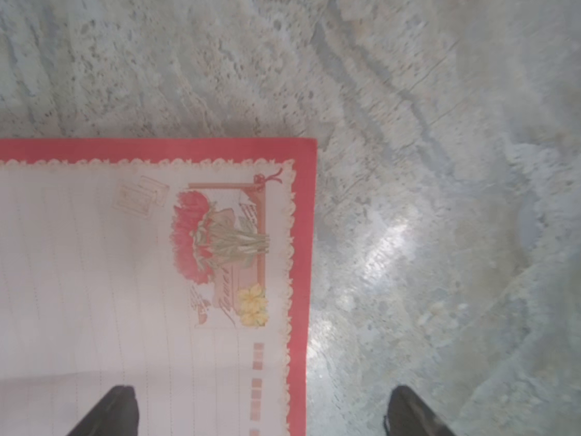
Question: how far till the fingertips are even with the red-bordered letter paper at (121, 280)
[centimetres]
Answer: 3.9 centimetres

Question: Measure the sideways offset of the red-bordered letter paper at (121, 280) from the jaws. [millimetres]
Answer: left: 51 millimetres

